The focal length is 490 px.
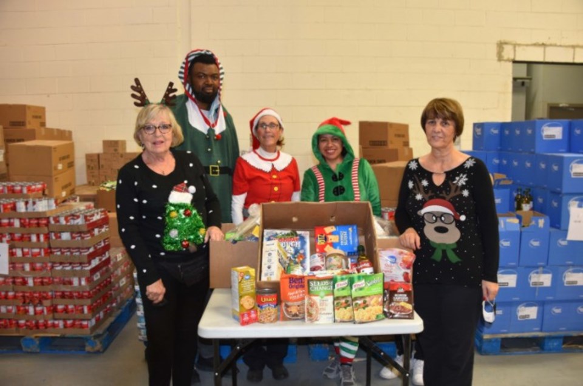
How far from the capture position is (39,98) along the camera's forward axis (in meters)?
5.32

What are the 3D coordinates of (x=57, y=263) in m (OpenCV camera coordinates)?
(-1.62, 0.49, 3.36)

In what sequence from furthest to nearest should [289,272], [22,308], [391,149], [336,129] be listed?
1. [391,149]
2. [22,308]
3. [336,129]
4. [289,272]

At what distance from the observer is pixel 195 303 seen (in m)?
2.27

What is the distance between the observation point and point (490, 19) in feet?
17.5

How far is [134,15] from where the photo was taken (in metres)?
5.15

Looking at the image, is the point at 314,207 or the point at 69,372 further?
the point at 69,372

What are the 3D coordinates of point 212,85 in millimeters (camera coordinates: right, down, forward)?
(-469, -634, 2873)

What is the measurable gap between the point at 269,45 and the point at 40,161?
256 cm

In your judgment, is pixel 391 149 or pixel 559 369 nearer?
pixel 559 369

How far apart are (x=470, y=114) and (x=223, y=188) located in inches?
143

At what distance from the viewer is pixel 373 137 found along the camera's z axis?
4.84 meters

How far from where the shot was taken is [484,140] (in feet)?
13.0

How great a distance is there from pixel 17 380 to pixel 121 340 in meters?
0.75

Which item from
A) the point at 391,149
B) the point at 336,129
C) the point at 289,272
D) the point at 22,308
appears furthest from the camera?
the point at 391,149

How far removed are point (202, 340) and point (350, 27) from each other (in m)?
3.64

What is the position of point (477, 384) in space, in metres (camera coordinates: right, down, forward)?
(1.12, 1.16, 2.94)

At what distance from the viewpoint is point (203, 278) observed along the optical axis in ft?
7.38

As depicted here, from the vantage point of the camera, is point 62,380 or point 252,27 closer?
point 62,380

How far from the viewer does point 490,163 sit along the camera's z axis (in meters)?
3.99

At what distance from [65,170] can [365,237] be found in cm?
315

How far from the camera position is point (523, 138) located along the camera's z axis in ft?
11.9

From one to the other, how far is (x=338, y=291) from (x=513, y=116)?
5280mm
